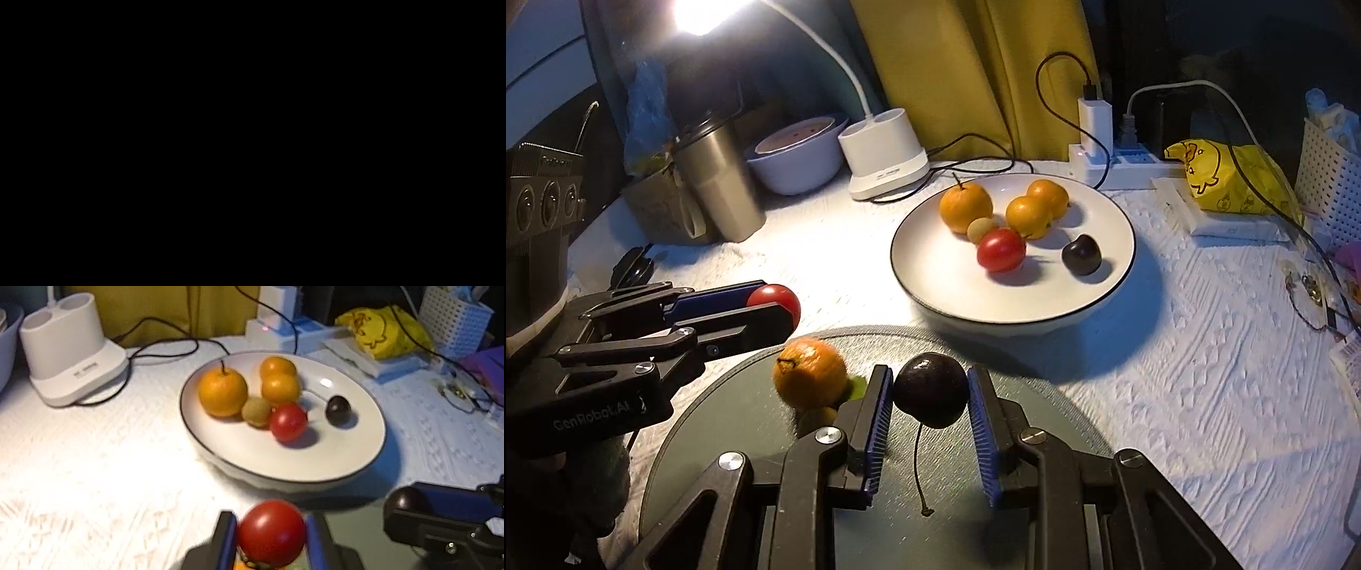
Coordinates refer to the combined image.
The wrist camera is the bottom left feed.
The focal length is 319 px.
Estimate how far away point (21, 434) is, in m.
0.222
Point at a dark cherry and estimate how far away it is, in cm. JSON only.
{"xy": [339, 410], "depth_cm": 27.8}
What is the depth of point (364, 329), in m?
0.376
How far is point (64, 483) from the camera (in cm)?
20.0
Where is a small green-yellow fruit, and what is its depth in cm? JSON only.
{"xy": [255, 412], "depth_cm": 26.0}
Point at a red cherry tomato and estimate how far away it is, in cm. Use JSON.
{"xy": [272, 532], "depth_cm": 11.1}
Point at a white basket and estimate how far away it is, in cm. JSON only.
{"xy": [454, 321], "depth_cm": 41.2}
